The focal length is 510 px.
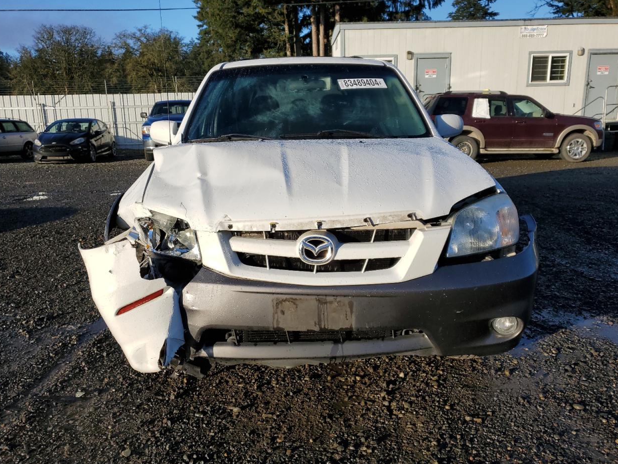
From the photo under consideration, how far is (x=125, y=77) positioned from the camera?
119 feet

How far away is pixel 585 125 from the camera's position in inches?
498

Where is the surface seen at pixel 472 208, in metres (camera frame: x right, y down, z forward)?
(0.74, -0.11, 2.29)

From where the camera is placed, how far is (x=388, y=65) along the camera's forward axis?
3.96 metres

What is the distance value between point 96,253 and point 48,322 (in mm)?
1661

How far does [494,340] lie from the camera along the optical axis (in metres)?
2.26

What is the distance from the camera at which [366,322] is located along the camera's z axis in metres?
2.09

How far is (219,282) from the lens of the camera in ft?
6.80

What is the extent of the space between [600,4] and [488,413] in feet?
128

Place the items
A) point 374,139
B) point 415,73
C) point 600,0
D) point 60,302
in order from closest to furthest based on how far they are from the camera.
point 374,139, point 60,302, point 415,73, point 600,0

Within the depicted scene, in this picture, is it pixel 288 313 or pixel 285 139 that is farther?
pixel 285 139

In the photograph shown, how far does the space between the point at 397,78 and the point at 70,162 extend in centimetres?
1429

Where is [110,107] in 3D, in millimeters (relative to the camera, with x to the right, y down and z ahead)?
(-8317, -5241, 21428)

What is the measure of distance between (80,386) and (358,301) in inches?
62.2

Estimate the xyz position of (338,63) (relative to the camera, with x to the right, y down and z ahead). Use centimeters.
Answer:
(22, -126, 381)

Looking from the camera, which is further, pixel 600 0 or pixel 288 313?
pixel 600 0

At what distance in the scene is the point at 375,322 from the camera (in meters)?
2.08

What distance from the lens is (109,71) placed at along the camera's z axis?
36.3m

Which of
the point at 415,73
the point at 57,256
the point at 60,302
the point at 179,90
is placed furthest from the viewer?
the point at 179,90

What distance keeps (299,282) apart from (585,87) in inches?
732

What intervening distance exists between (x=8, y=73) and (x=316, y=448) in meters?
41.3

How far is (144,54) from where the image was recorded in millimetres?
36113

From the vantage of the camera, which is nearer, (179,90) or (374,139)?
(374,139)
